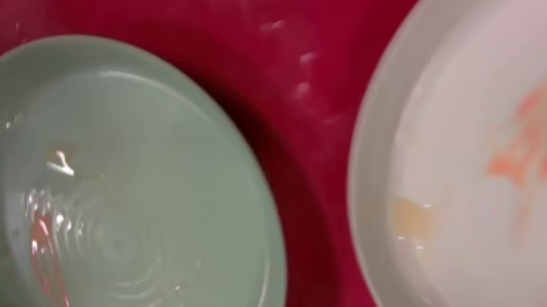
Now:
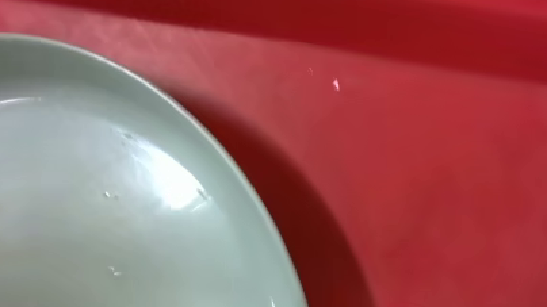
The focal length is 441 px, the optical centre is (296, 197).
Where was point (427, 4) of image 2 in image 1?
out of view
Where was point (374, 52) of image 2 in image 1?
out of view
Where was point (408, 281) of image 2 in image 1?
out of view
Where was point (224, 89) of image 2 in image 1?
out of view
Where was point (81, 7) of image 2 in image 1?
out of view
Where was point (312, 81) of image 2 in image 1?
out of view
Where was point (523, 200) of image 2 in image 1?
out of view
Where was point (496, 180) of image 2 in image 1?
out of view
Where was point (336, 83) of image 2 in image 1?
out of view
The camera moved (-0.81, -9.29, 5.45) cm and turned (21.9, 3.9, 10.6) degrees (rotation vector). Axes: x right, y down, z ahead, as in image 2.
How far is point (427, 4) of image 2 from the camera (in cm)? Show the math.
In image 1: out of view, so can't triangulate
Estimated depth ≈ 9.7 cm
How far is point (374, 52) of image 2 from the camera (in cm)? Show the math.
In image 1: out of view, so can't triangulate
Estimated depth ≈ 11.2 cm
